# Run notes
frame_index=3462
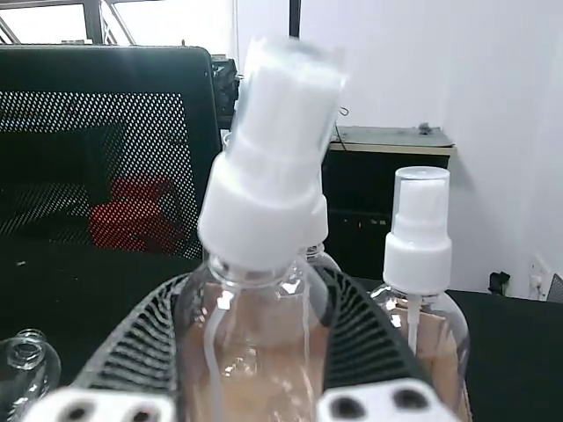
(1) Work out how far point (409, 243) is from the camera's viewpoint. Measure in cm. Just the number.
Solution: 14.6
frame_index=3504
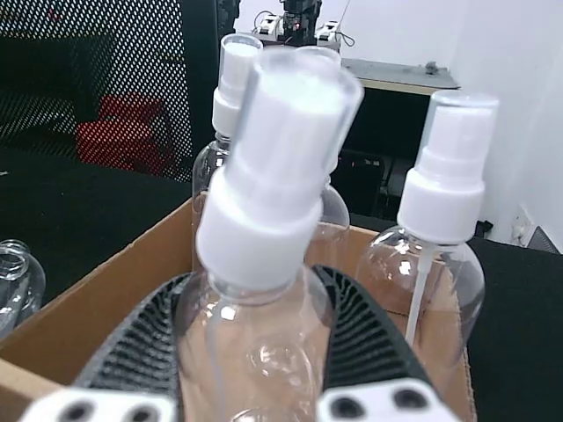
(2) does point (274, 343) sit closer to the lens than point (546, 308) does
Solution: Yes.
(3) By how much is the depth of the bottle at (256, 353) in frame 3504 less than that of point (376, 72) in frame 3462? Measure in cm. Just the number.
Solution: 160.7
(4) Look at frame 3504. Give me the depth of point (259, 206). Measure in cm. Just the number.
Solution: 8.9
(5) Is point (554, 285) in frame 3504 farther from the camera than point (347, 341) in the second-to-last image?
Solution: Yes.
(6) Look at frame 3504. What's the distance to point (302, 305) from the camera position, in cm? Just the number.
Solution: 10.2
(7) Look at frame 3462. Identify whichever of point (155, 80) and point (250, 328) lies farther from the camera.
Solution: point (155, 80)
